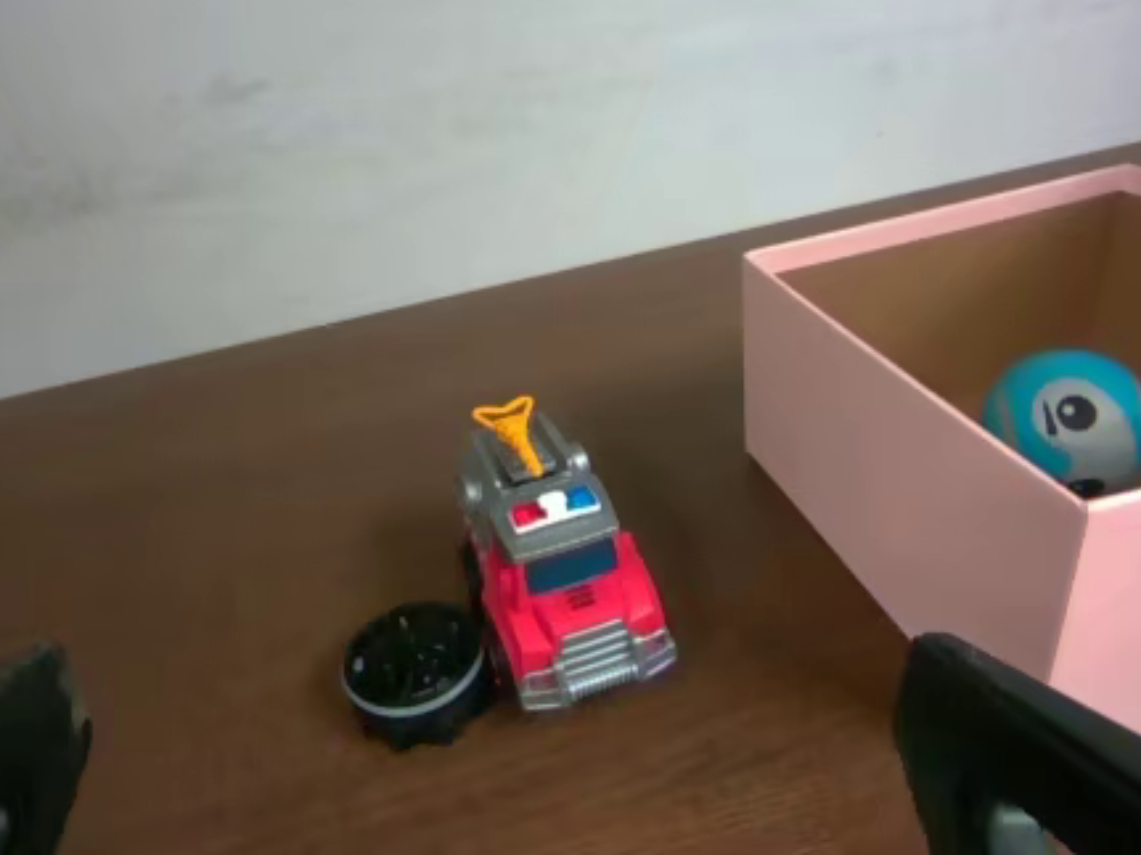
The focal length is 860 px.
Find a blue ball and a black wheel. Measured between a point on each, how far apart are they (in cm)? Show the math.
Blue ball: at (1068, 408), depth ≈ 30.7 cm
Black wheel: at (416, 665), depth ≈ 30.5 cm
Offset across the image ≈ 25.1 cm
Depth offset = 30.7 - 30.5 = 0.2 cm
Straight-line distance = sqrt(offset across the image^2 + depth offset^2) = sqrt(25.1^2 + 0.2^2) = 25.1 cm
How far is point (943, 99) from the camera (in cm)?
64.4
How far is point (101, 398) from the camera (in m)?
0.579
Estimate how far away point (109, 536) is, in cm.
43.8
